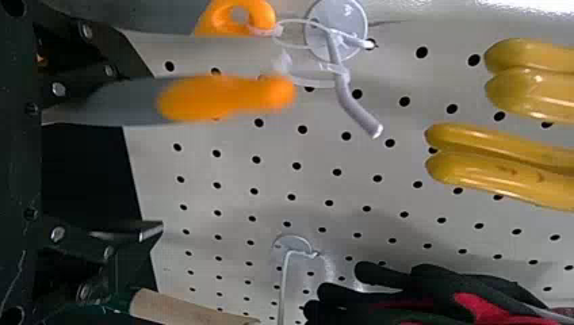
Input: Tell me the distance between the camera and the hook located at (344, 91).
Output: Its depth is about 9.0 cm.
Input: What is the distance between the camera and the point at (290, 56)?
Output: I'd say 16.8 cm.
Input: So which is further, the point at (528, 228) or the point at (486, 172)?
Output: The point at (528, 228), it's more distant.
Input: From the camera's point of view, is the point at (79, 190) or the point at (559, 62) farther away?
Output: I'd go with the point at (79, 190).
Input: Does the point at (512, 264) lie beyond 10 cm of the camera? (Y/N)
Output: Y
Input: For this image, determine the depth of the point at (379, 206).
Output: Approximately 22.0 cm.
